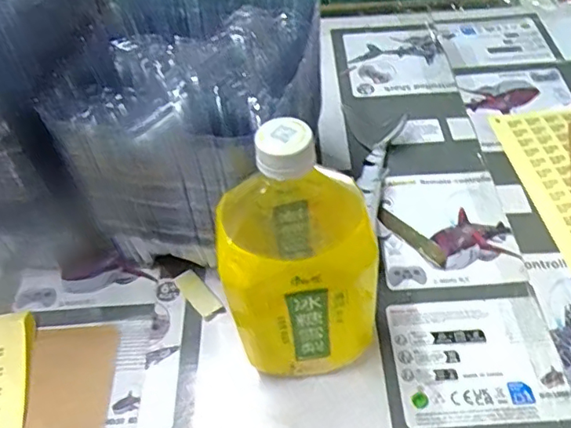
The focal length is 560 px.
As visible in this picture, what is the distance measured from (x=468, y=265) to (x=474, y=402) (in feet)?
0.388

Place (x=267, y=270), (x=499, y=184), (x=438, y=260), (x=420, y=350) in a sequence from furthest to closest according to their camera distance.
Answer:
(x=499, y=184)
(x=438, y=260)
(x=420, y=350)
(x=267, y=270)

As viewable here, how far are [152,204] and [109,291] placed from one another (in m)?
0.113

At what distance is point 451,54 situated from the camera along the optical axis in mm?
647

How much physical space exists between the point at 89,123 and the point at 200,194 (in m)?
0.085

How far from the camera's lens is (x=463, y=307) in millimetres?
437

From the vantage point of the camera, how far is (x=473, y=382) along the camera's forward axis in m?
0.398

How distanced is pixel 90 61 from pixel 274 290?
202 millimetres

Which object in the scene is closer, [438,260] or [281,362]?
[281,362]

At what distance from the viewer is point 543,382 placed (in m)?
0.396

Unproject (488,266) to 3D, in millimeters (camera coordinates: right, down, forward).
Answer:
(170, 44, 460)

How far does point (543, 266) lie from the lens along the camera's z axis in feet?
1.493

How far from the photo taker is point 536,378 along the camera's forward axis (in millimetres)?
398

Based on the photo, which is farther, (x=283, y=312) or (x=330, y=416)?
(x=330, y=416)

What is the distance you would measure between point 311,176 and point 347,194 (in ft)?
0.141

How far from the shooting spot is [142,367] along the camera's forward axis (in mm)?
419

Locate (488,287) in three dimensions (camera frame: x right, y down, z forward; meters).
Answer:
(0.165, 0.060, 0.448)

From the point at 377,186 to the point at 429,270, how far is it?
0.294ft

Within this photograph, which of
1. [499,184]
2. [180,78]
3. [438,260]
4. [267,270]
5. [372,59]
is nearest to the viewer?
[267,270]

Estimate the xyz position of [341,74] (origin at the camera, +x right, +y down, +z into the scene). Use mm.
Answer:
(64, -161, 636)

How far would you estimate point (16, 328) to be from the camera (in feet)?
1.402

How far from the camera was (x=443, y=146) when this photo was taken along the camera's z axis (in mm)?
554

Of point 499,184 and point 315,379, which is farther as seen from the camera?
point 499,184
